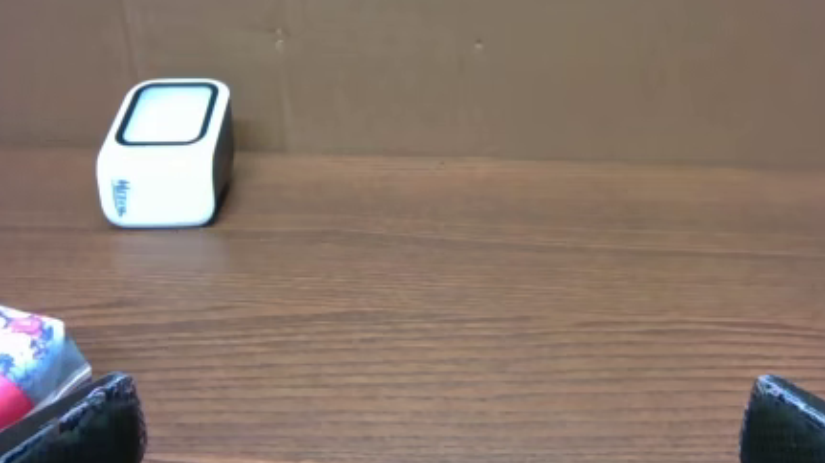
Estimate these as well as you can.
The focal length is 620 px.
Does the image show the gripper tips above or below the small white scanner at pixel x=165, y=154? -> The gripper tips appear below the small white scanner at pixel x=165, y=154 in the image.
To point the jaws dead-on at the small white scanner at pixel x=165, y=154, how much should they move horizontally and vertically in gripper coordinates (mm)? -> It's 217 mm to the left and 111 mm down.
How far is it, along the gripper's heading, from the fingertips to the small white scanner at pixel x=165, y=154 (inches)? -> 14.9 in forward.
